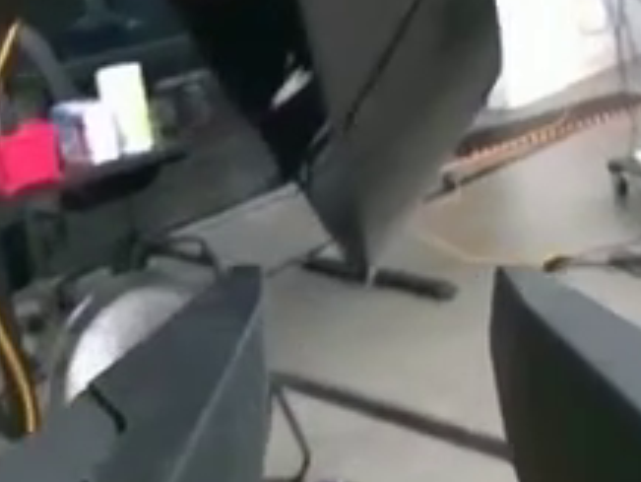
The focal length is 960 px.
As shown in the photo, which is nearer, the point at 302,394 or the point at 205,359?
the point at 205,359

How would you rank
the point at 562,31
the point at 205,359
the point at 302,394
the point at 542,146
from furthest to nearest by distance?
1. the point at 562,31
2. the point at 542,146
3. the point at 302,394
4. the point at 205,359

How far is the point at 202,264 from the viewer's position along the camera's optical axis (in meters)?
3.829

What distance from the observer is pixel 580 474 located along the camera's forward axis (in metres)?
0.084

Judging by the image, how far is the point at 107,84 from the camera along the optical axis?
93.39 inches

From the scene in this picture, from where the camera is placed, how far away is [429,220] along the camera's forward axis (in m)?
4.007

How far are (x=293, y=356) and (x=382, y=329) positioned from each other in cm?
29.7

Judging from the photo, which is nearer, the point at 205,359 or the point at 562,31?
the point at 205,359

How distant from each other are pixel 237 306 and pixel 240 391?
0.038 feet

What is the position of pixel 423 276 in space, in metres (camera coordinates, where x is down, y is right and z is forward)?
(0.118, 0.365, 3.450)

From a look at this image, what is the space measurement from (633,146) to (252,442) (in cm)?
441.2

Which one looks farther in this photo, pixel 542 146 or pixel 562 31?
pixel 562 31

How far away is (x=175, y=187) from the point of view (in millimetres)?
4147

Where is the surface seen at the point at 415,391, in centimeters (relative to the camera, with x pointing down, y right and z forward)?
(40.6, 25.8, 270.0)

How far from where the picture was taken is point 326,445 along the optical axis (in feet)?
8.226

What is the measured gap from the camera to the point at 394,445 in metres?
2.456

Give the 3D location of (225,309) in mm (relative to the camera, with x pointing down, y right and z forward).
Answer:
(6, -9, 93)

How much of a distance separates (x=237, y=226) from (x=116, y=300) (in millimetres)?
2211

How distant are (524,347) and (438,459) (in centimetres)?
234.2

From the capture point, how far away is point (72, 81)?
2.638m

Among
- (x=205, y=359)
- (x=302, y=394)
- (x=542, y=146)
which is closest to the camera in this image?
(x=205, y=359)

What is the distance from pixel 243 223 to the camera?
4.356 metres

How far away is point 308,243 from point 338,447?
5.145ft
